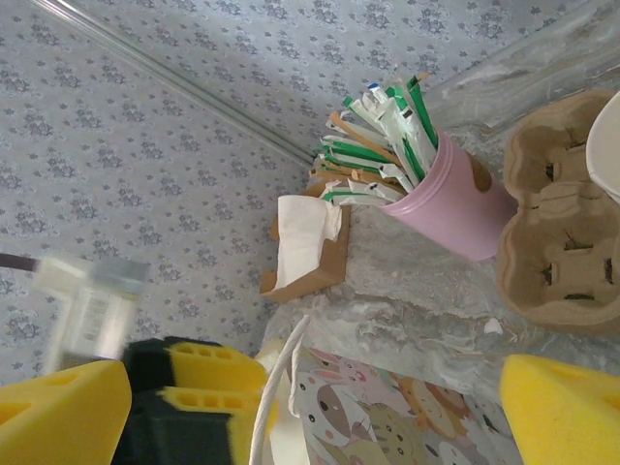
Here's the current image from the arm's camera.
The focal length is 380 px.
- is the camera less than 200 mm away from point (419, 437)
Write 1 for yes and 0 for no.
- 0
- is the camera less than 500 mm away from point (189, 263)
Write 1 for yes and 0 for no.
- 0
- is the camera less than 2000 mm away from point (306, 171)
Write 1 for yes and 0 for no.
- 1
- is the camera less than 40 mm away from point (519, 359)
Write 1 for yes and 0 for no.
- 0
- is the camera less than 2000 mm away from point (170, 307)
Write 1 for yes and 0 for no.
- 1
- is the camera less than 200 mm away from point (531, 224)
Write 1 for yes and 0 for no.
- 0
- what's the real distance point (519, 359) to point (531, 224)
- 304 mm.
